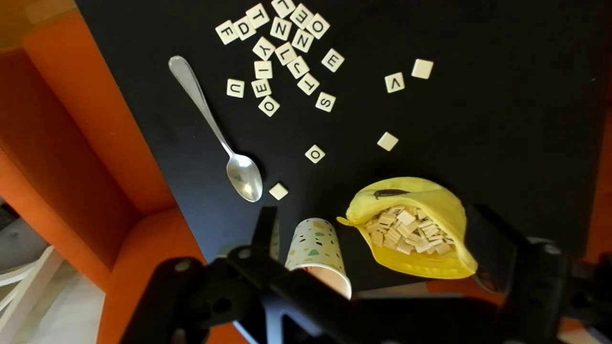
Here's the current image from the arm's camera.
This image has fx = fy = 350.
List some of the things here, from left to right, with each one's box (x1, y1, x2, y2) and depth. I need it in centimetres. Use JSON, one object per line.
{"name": "orange chair", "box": [0, 11, 205, 344], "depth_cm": 92.3}
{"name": "silver spoon", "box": [168, 56, 262, 202], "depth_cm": 45.4}
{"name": "white letter tile", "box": [215, 20, 238, 45], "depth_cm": 37.8}
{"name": "white letter tile", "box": [226, 79, 245, 98], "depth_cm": 40.7}
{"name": "white letter tile", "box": [233, 16, 256, 41], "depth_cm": 37.6}
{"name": "white letter tile", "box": [246, 3, 270, 29], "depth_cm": 37.0}
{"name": "white letter tile", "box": [251, 79, 272, 98], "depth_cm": 40.7}
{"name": "white letter tile", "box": [252, 37, 276, 61], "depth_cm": 38.5}
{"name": "white letter tile", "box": [254, 61, 273, 79], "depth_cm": 39.6}
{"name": "white letter tile", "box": [258, 96, 280, 117], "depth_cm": 41.7}
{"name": "white letter tile", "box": [275, 42, 297, 65], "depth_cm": 38.7}
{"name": "speckled paper cup", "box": [285, 218, 351, 299], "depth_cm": 40.9}
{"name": "white letter tile", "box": [287, 56, 310, 79], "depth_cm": 39.3}
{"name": "white letter tile", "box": [297, 73, 320, 96], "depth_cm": 40.2}
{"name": "white letter tile", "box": [306, 13, 330, 40], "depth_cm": 37.3}
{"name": "white letter tile", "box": [316, 92, 336, 112], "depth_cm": 41.2}
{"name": "white letter tile", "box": [321, 49, 345, 73], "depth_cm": 38.9}
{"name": "yellow banana pouch", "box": [337, 177, 478, 279], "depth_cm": 40.1}
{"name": "white letter tile", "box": [385, 72, 405, 93], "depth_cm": 39.8}

